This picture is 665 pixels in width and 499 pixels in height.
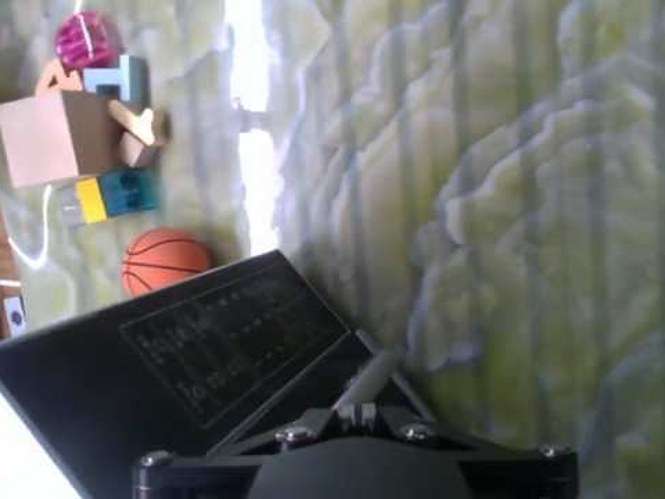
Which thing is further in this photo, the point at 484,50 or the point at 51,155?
the point at 51,155

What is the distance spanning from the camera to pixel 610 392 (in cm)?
40.0

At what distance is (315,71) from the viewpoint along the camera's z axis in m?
0.437

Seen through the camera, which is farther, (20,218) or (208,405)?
(20,218)

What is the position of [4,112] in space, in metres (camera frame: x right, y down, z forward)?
(-0.231, -0.096, 0.456)

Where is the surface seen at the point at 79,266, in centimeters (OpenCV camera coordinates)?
(-20.7, 1.4, 52.9)

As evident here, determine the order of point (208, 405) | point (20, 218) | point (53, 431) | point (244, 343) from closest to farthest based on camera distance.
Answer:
1. point (53, 431)
2. point (208, 405)
3. point (244, 343)
4. point (20, 218)

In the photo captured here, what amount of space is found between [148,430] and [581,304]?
0.280 meters

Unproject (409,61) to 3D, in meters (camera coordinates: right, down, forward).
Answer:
(0.051, -0.125, 0.414)

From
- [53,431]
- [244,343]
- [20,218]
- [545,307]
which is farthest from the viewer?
[20,218]

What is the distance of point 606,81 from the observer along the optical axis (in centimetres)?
37.5

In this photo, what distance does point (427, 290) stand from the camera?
1.418 ft

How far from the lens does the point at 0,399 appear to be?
0.681 feet

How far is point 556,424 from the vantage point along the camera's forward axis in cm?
41.5

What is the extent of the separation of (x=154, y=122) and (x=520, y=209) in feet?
0.891

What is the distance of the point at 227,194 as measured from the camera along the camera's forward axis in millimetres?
474

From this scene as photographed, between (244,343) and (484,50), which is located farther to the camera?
(484,50)

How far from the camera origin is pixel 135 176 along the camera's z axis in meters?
0.487

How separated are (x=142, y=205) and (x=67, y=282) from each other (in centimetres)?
10.6

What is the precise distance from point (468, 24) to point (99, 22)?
0.276 metres

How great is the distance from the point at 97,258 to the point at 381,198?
0.804 ft

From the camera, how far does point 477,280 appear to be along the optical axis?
419mm

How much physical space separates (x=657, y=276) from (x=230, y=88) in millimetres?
317
